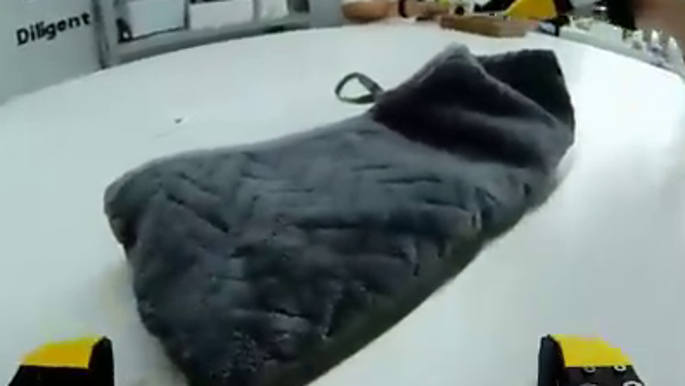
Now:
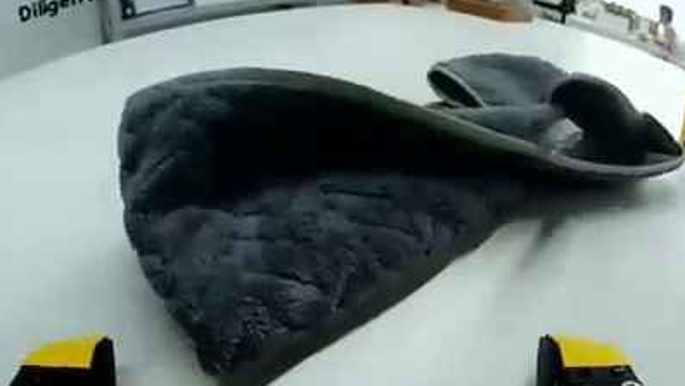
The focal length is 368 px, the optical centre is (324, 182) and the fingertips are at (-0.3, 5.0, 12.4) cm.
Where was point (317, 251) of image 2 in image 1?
[303, 284]
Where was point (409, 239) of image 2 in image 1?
[395, 262]
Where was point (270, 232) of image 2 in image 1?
[256, 271]
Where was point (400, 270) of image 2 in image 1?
[388, 294]
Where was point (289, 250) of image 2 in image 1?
[275, 285]
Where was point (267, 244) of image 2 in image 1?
[253, 282]
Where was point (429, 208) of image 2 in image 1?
[413, 230]
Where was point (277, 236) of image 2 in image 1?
[263, 273]
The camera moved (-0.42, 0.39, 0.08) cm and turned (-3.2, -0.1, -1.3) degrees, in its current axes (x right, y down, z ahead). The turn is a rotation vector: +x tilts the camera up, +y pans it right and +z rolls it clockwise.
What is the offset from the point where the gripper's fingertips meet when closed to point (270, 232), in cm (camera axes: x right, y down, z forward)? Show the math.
Same point in image 1: (256, 271)
Lens distortion: too large to triangulate
Depth by eye ≈ 13.6 cm
Right of the camera = (x − centre x) × depth ÷ focal length = (270 − 324) × 13.6 ÷ 368 = -2.0 cm
Down from the camera = (y − centre y) × depth ÷ focal length = (232 − 182) × 13.6 ÷ 368 = 1.8 cm
From the fingertips = (right, down, depth) − fingertips = (-2.0, 1.8, 13.6) − (-0.3, 5.0, 12.4) = (-1.7, -3.2, 1.2) cm
Between the fingers? no
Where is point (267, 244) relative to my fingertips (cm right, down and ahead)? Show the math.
Same point in image 1: (253, 282)
Lens distortion: too large to triangulate
Depth by eye ≈ 13.2 cm
Right of the camera = (x − centre x) × depth ÷ focal length = (267 − 324) × 13.2 ÷ 368 = -2.0 cm
Down from the camera = (y − centre y) × depth ÷ focal length = (244 − 182) × 13.2 ÷ 368 = 2.2 cm
From the fingertips = (right, down, depth) − fingertips = (-2.0, 2.2, 13.2) − (-0.3, 5.0, 12.4) = (-1.7, -2.8, 0.8) cm
Between the fingers? no
